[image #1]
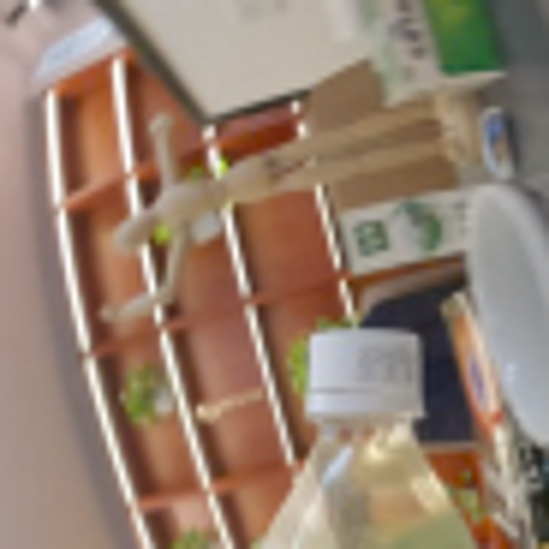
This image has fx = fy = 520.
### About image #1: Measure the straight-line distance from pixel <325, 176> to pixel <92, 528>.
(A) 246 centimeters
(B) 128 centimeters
A

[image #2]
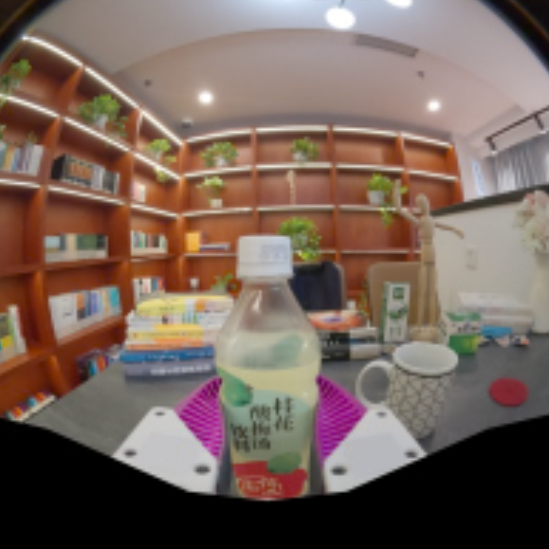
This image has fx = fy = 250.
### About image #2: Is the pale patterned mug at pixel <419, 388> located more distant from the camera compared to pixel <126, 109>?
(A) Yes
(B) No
B

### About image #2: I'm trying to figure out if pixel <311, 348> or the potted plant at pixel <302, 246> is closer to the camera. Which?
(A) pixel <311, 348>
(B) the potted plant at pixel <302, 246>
A

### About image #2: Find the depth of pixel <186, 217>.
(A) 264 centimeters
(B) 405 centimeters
A

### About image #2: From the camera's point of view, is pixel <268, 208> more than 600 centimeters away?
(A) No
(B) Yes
A

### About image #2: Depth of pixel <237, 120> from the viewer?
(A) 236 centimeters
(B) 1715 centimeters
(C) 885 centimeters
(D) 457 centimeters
A

